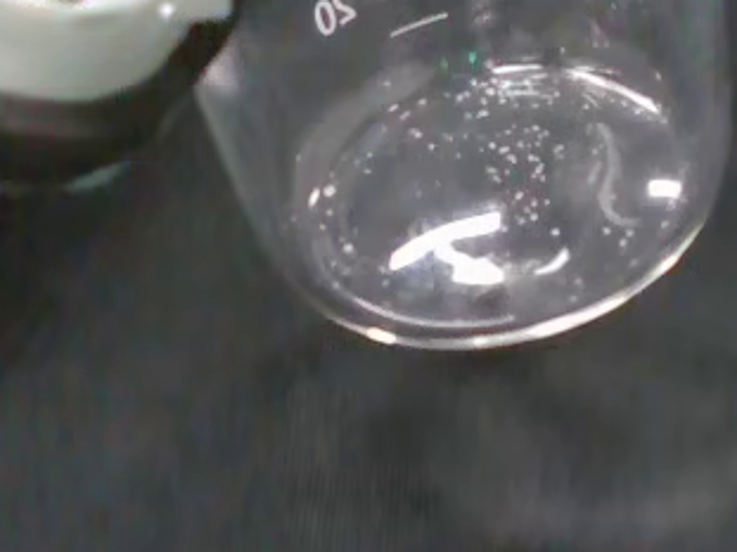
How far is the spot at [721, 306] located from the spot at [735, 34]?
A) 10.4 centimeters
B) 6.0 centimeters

B

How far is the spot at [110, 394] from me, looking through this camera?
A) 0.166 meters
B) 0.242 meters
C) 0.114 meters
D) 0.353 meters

A

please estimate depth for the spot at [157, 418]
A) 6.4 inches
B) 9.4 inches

A

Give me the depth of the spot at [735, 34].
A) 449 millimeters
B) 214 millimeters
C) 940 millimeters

B

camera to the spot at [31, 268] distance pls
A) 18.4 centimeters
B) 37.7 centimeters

A

